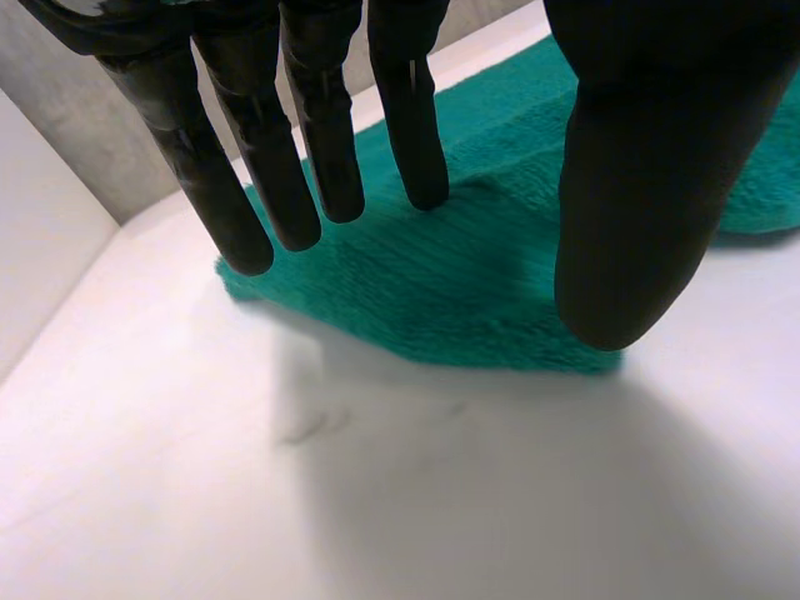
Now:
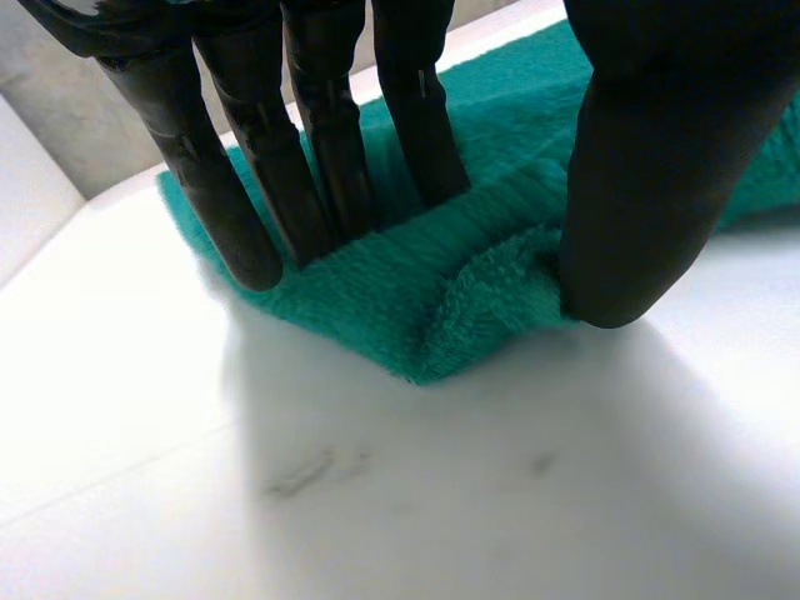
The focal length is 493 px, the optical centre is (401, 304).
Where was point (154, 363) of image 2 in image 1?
[193, 361]
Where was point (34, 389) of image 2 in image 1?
[99, 388]
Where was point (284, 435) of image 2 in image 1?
[292, 405]
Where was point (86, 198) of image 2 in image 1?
[120, 223]
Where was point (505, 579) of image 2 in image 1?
[429, 478]
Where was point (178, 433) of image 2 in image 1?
[215, 410]
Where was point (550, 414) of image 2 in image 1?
[471, 377]
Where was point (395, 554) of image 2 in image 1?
[363, 471]
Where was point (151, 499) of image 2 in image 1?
[200, 455]
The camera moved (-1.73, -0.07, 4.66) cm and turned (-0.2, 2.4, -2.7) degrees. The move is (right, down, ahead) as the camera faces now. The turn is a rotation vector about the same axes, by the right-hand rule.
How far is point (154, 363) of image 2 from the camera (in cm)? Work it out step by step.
Match in image 1: (193, 361)
Lens distortion: small
Corrected for the turn = (193, 361) rotated by (0.2, -2.4, 2.7) degrees = (166, 350)
Disparity in y = 350 - 363 = -13 px
Pixels from centre = 350 - 304 = 46 px
Depth = (focal length × move down - pixels from centre × move ahead) / disparity = (493 × (-0.07) - 46 × 4.66) / (-13) = (-34.51 - 214.36) / (-13) = -248.87 / (-13) = 19.1 cm
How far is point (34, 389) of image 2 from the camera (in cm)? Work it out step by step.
Match in image 1: (99, 388)
Lens distortion: small
Corrected for the turn = (99, 388) rotated by (0.2, -2.4, 2.7) degrees = (66, 373)
Disparity in x = 66 - 34 = 32 px
Pixels from centre = 66 - 401 = -335 px
Depth = (focal length × move right - pixels from centre × move ahead) / disparity = (493 × (-1.73) - (-335) × 4.66) / 32 = (-852.89 - (-1561.1)) / 32 = 708.21 / 32 = 22.1 cm
